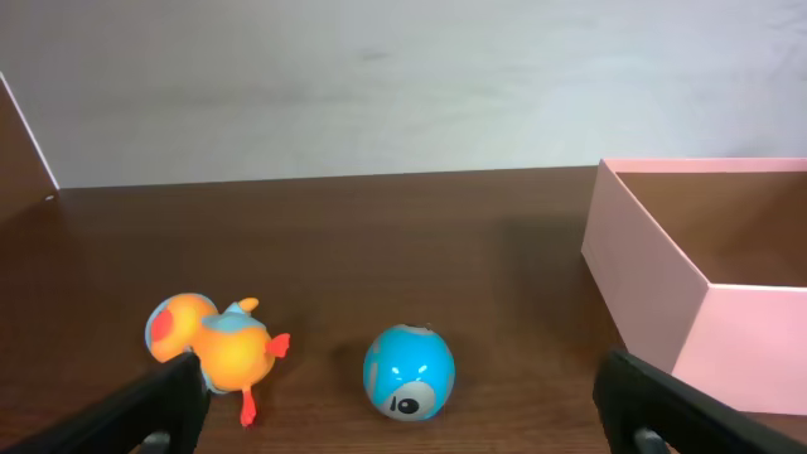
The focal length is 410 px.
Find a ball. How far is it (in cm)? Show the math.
Location: (407, 360)
Opposite edges: (409, 325), (409, 420)
Size in pixels = 420 - 325 = 95 px
Actual size ≈ 5.6 cm
Distance from the camera = focal length * actual size / size in pixels = 410 * 5.6 / 95 = 24.2 cm
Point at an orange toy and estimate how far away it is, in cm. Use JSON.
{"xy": [228, 339], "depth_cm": 27.3}
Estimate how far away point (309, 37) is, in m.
0.526
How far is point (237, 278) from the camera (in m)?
0.413
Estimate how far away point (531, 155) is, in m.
0.611
